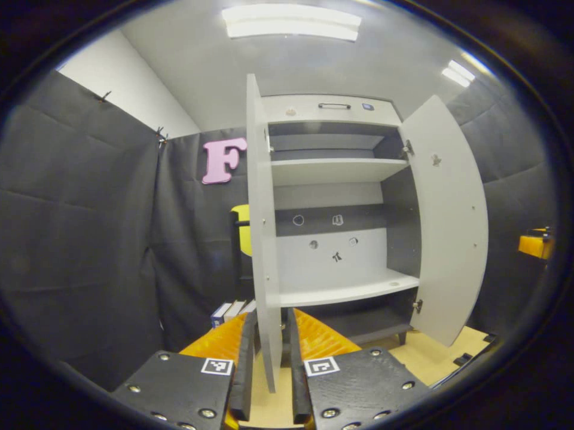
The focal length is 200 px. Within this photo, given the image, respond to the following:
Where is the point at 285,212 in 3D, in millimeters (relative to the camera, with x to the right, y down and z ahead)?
(-2, -3, 240)

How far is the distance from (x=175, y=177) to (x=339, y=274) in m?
0.339

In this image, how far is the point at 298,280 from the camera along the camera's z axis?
0.230 metres

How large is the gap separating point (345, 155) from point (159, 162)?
0.356 meters

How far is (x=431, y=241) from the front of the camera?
5.81 inches

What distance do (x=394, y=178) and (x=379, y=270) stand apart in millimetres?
139

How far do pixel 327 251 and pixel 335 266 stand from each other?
0.026 m

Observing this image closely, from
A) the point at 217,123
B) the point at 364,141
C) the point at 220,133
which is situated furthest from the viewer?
the point at 217,123

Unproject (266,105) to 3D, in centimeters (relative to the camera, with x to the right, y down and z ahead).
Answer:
(-1.9, -13.8, 17.8)

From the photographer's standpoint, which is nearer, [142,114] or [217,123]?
[142,114]

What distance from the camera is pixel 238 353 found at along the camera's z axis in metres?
0.070

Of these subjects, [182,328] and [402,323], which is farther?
[182,328]

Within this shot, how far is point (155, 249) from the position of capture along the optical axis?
0.288m

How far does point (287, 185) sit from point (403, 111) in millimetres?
926

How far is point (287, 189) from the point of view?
0.243 m

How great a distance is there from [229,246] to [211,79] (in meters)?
0.673

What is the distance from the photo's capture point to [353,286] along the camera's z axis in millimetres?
193

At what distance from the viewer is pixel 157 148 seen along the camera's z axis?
1.060 ft

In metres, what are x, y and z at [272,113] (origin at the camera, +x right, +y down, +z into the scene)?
(-0.012, -0.123, 0.177)

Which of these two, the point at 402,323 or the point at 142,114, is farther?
the point at 142,114

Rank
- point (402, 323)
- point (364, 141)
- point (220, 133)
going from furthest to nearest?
1. point (220, 133)
2. point (364, 141)
3. point (402, 323)

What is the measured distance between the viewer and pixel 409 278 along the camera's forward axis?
17.2 centimetres

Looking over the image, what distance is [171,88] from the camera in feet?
1.528
